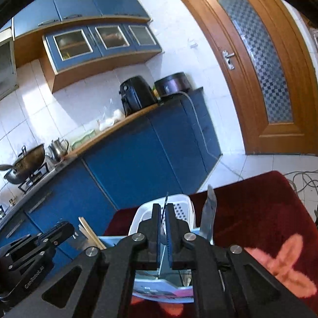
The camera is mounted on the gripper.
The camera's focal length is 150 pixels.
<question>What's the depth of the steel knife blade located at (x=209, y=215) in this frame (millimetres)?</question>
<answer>133 mm</answer>
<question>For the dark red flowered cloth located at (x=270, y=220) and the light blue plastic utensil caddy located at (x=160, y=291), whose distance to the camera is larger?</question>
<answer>the dark red flowered cloth</answer>
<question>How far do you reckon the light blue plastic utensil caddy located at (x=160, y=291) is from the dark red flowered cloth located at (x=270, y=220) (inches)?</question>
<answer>9.9 in</answer>
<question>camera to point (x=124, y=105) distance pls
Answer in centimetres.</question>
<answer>109.3 cm</answer>
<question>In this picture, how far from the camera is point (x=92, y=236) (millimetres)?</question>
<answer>206 mm</answer>
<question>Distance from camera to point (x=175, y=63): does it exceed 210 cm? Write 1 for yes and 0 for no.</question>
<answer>0</answer>
